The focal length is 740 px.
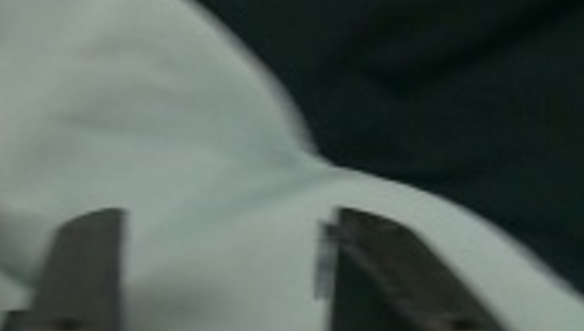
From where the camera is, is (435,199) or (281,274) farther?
(435,199)

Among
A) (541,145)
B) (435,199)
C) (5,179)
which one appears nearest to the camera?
(5,179)

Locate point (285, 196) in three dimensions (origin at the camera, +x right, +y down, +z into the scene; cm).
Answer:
(-0.2, 0.6, 15.3)

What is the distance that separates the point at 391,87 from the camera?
0.192m

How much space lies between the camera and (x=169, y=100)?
162 millimetres

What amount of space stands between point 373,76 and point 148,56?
59mm

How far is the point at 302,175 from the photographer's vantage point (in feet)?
0.536

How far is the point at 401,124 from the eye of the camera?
186 mm

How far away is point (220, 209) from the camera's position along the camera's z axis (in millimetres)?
147

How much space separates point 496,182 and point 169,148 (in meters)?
0.079

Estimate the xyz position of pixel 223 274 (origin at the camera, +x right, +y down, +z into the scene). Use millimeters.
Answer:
(-12, 20, 133)

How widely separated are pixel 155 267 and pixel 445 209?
70 millimetres

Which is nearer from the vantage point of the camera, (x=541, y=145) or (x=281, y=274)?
(x=281, y=274)

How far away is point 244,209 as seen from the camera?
0.147m

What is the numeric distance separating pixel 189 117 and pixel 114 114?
17 millimetres

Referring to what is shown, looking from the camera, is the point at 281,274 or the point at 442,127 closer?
the point at 281,274

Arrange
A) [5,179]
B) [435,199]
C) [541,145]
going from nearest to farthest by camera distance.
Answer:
[5,179]
[435,199]
[541,145]

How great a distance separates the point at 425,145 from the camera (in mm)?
185

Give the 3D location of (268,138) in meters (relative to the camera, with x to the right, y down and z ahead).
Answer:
(-0.006, -0.006, 0.166)

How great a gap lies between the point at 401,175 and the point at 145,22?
0.068 meters

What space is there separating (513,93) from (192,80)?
8.5cm

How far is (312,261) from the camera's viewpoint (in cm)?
14.2

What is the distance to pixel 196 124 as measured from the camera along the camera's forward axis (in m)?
0.162
